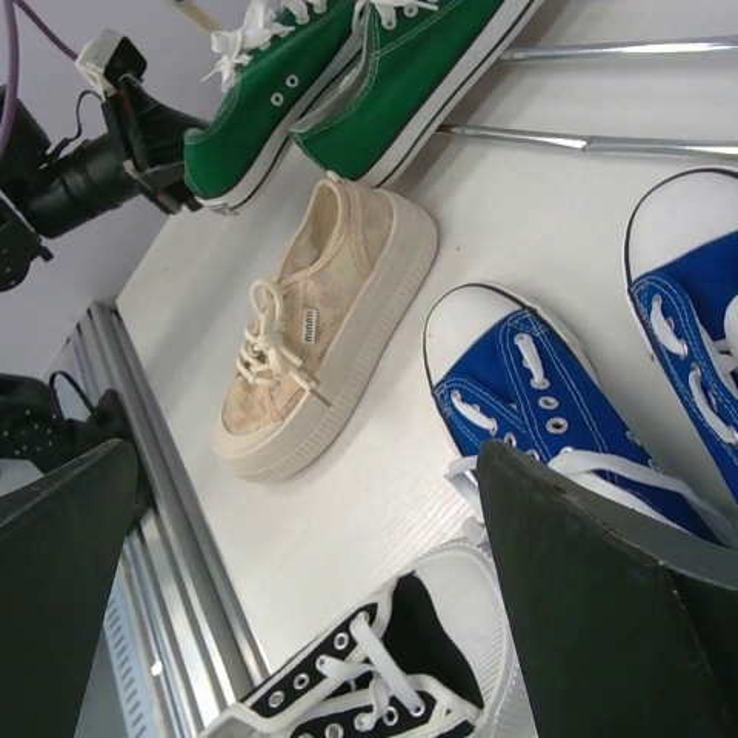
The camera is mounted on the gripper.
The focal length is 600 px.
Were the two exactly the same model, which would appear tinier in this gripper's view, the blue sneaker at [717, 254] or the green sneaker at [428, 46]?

the green sneaker

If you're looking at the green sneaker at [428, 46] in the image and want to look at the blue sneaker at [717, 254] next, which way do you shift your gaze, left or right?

right

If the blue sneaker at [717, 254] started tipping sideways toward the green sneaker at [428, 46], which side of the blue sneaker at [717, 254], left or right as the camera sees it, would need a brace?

left

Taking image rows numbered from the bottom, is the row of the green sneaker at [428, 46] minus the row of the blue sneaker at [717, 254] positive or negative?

positive

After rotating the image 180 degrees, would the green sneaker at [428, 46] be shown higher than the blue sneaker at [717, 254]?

no

